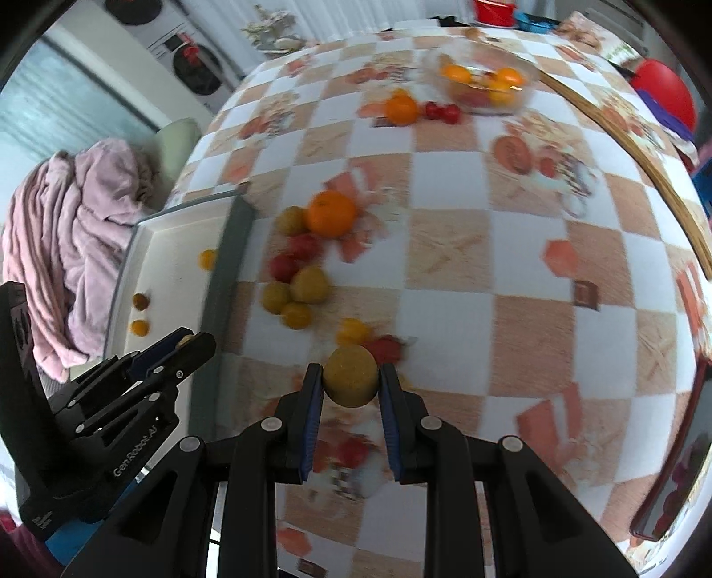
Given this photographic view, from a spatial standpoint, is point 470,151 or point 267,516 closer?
point 267,516

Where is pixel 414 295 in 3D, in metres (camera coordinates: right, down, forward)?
(0.045, -0.005, 0.184)

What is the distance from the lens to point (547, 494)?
0.141 ft

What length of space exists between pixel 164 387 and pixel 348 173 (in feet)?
0.74

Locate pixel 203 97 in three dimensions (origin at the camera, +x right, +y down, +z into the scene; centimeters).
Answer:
(-100.9, -142.7, 128.8)

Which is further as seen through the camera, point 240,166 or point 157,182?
point 157,182

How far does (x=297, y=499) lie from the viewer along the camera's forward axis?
0.553ft

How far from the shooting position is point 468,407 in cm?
15.2

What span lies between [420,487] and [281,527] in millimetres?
123

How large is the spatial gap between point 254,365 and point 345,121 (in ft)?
0.89

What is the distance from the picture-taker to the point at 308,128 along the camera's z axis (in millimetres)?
277

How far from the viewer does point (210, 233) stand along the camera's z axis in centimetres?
26.9

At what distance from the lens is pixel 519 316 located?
6.10 inches

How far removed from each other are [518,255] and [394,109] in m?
0.18

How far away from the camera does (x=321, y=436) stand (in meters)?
0.18

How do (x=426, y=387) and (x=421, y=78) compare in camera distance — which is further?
(x=421, y=78)

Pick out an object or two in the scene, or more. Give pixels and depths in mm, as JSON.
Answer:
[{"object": "olive fruit", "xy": [351, 378], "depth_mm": 103}, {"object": "table", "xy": [445, 177], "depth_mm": 200}]

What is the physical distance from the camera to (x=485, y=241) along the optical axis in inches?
6.91
